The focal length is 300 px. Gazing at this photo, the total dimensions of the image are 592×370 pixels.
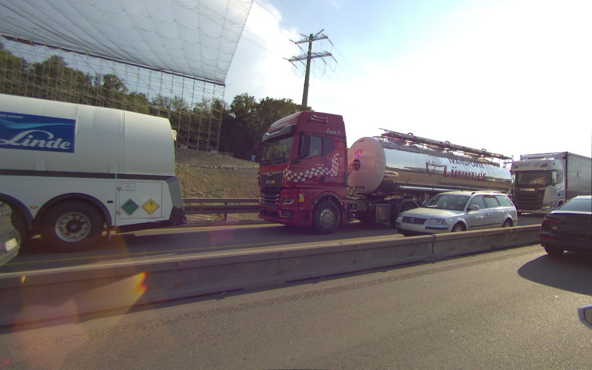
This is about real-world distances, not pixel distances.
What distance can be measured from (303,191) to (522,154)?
18915 millimetres

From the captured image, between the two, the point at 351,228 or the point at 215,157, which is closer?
the point at 351,228

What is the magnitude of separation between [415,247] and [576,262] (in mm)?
3315

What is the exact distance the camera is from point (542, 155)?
1918 cm

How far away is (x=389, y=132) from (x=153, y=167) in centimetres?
850

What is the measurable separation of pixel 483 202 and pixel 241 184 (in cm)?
6157

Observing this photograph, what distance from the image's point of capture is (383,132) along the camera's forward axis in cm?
1193

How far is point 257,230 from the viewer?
9476mm

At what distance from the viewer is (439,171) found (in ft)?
42.5

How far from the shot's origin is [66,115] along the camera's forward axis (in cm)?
649

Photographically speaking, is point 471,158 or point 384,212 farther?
point 471,158

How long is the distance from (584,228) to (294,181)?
6534mm

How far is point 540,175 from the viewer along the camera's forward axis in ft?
62.1

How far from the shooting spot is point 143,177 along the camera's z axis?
281 inches

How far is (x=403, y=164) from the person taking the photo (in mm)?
11782

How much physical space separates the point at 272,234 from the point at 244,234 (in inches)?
31.8

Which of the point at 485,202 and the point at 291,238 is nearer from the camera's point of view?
the point at 291,238

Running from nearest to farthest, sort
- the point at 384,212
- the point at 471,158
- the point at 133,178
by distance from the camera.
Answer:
the point at 133,178
the point at 384,212
the point at 471,158

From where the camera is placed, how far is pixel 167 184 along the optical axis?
756cm

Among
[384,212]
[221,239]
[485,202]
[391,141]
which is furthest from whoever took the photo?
[391,141]

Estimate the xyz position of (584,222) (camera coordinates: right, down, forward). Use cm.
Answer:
(544, 64, 577)

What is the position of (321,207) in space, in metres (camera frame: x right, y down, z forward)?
(0.74, 0.60, 9.61)

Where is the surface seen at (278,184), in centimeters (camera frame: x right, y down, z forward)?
(-60, -9, 925)
